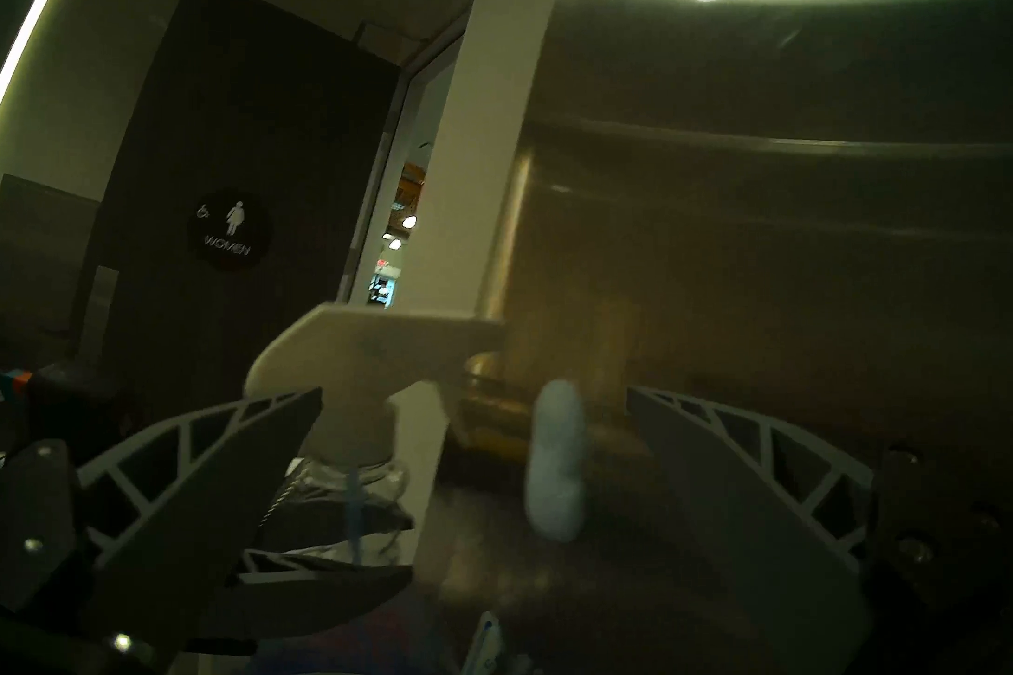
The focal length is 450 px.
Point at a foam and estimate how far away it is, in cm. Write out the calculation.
Position in the image: (557, 464)
Edges: (552, 540), (559, 379)
Apparent span = √((559 - 552)² + (540 - 379)²) = 161 px
Physical span ≈ 7.0 cm
Depth = focal length · physical span / apparent span = 450 · 7.0 / 161 = 19.6 cm
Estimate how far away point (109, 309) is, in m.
1.415
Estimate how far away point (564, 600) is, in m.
0.170
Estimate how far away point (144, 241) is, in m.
1.461
